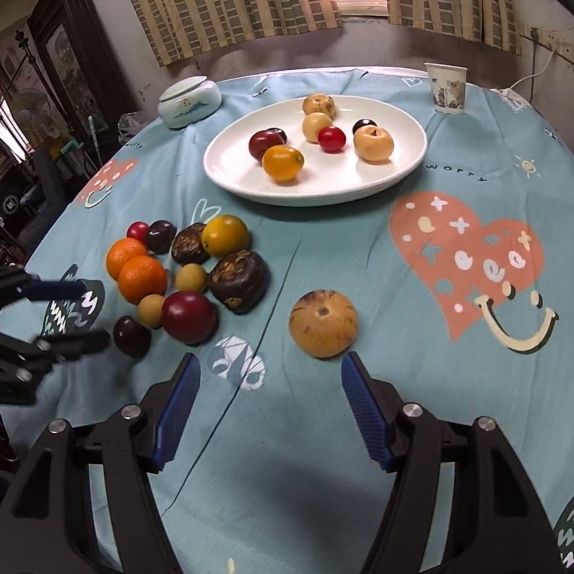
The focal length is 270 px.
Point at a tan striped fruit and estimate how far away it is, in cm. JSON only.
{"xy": [322, 323], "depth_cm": 14.8}
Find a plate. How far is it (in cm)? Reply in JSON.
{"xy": [403, 172], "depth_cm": 19.1}
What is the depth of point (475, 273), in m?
0.164
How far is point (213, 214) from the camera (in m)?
0.266
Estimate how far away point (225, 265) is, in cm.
20.2
